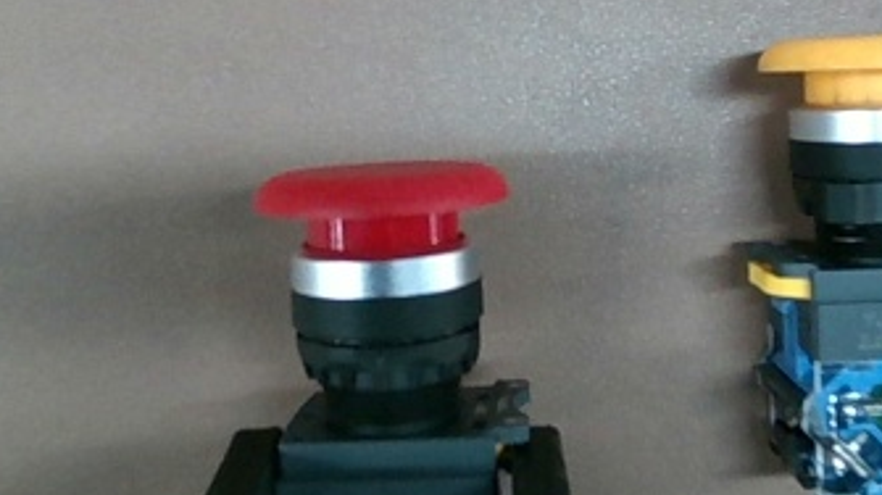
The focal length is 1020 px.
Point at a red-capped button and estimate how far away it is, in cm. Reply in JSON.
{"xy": [383, 211], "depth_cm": 14.3}
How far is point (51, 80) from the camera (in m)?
0.19
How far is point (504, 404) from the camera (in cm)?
15.8
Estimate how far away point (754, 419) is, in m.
0.19
